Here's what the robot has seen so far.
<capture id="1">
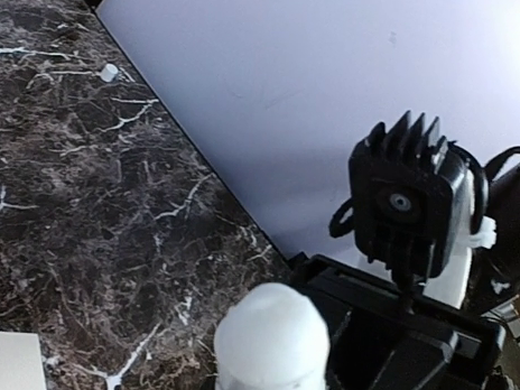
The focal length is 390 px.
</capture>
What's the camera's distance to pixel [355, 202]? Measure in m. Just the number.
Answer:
0.128
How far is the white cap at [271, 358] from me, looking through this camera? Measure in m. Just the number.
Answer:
0.061
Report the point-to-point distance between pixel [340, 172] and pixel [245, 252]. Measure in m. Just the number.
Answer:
0.226
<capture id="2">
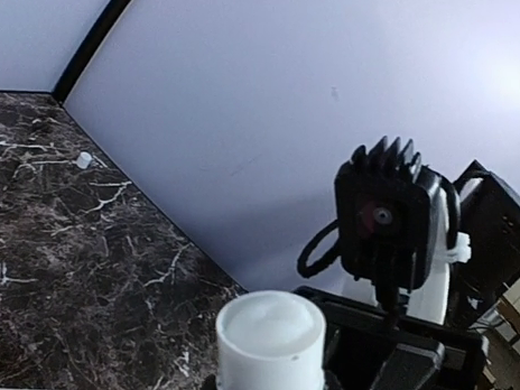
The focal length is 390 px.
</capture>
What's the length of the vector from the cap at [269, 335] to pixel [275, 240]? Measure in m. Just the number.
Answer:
0.714
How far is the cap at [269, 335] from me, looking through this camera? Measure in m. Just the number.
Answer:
0.067
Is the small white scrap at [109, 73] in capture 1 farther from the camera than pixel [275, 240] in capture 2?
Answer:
no
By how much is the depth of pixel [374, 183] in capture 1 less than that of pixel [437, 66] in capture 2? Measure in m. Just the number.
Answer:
0.523
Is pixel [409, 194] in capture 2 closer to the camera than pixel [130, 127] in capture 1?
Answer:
yes
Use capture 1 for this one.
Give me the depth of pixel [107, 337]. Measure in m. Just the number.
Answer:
0.366
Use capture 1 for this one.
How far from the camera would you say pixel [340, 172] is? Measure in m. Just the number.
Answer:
0.694
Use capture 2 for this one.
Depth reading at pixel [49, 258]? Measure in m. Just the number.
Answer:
0.450
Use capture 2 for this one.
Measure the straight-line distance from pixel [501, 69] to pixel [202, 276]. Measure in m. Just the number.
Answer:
0.684
